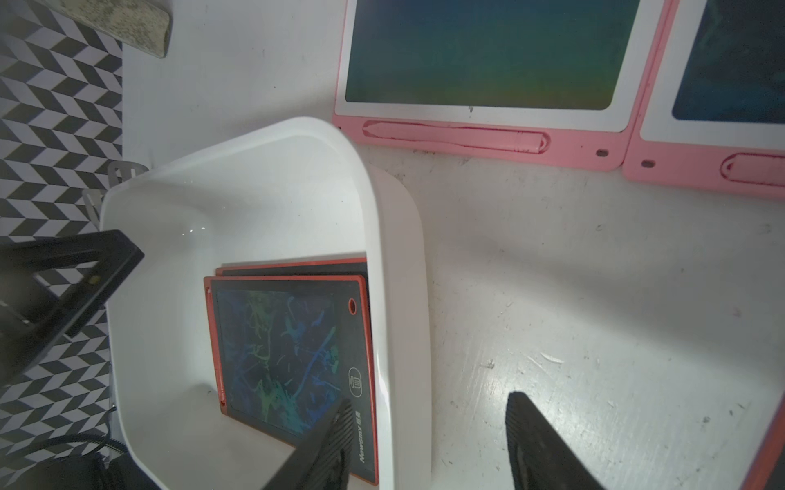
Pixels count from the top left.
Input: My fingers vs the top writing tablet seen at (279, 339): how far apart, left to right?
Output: Left by 10.6 cm.
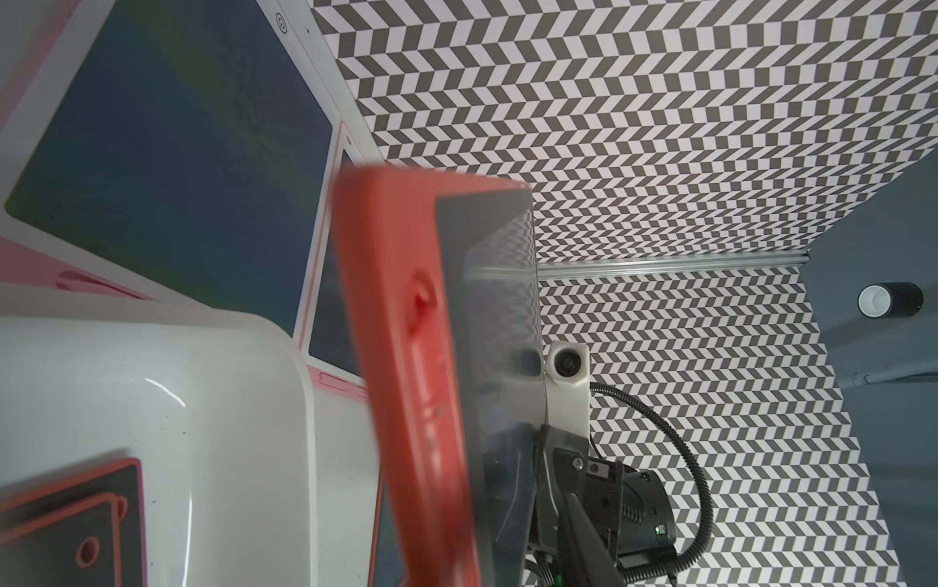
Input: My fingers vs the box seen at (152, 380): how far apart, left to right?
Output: Left by 18.7 cm.
